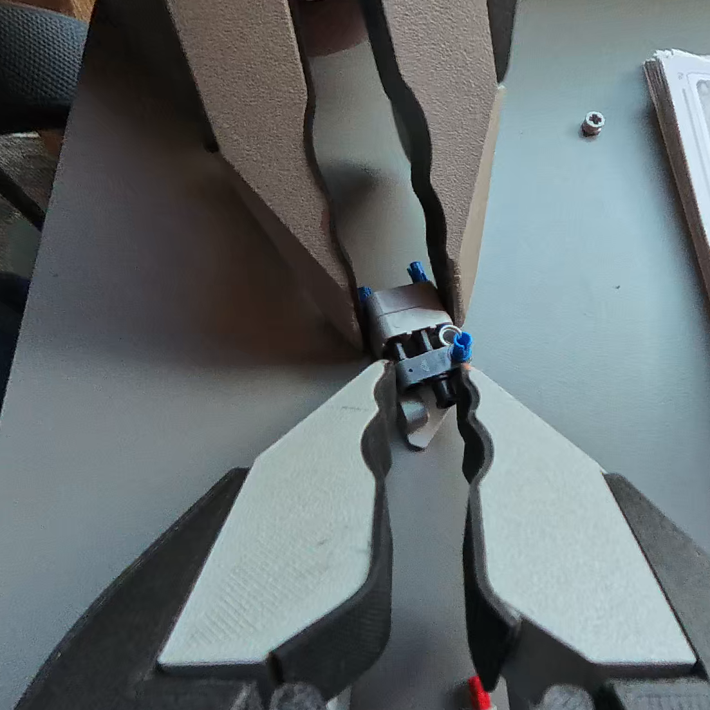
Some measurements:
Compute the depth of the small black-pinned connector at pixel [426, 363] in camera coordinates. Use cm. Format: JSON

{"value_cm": 14.6}

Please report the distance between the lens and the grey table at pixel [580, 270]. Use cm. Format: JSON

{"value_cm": 17.5}

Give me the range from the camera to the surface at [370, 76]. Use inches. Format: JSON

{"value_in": 8.4}

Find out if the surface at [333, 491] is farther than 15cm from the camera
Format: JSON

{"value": false}

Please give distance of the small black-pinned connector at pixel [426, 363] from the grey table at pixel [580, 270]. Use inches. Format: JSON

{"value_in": 2.8}

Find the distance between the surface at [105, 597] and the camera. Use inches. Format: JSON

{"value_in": 2.9}

